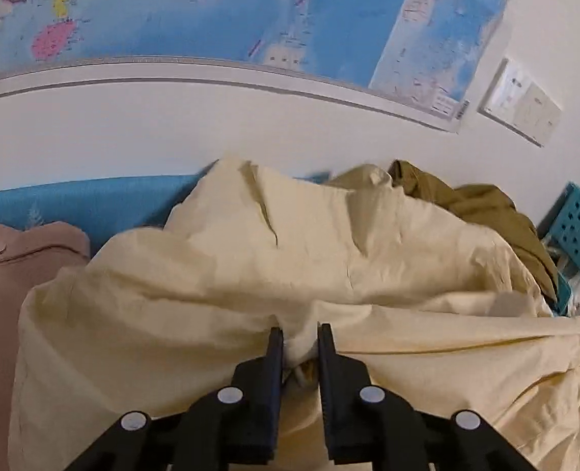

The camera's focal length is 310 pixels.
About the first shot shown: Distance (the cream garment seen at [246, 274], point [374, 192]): 12.7 cm
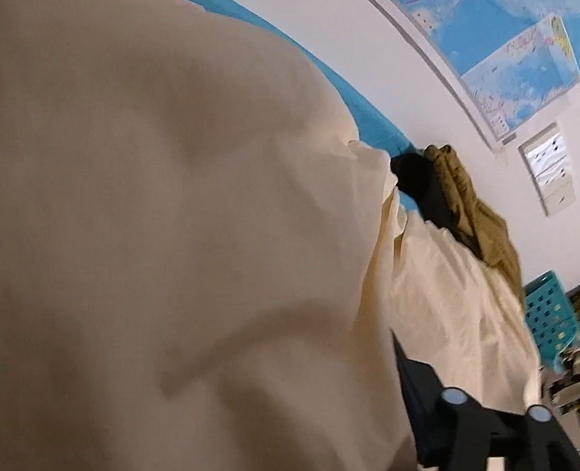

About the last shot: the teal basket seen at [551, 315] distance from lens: 62.0 cm
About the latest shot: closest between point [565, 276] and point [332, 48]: Point [332, 48]
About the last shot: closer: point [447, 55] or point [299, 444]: Point [299, 444]
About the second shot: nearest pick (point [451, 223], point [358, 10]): Point [358, 10]
